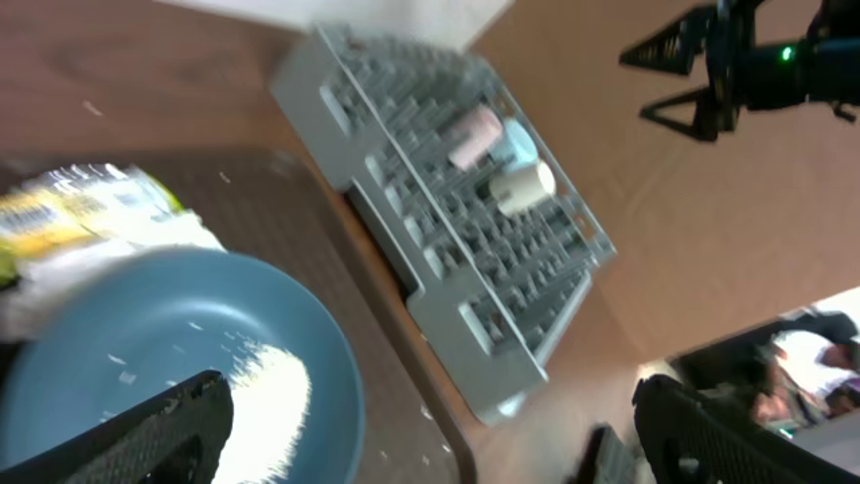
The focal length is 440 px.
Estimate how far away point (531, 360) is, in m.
0.43
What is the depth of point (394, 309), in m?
0.48
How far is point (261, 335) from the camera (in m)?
0.34
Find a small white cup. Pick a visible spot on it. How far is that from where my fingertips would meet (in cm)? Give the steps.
Where the fingertips would meet: pixel (428, 397), depth ≈ 9.5 cm
Small white cup: pixel (524, 186), depth ≈ 66.9 cm
Ahead = object depth − fingertip depth = 66.9 − 9.5 = 57.4 cm
Right of the fingertips ≈ 14.1 cm
Down from the fingertips ≈ -12.1 cm
Total distance = √(ahead² + right² + down²) = √(57.4² + 14.1² + (-12.1)²) = 60.3 cm
